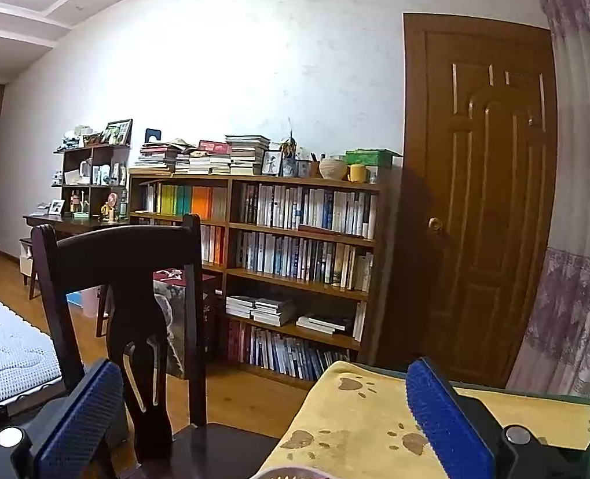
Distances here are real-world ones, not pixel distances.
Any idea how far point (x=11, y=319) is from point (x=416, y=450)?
about 1.74 metres
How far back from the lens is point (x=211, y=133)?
about 2.21 metres
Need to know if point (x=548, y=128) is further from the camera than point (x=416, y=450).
yep
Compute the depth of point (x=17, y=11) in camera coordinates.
about 2.21 metres
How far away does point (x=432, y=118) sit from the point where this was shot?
about 1.69 metres
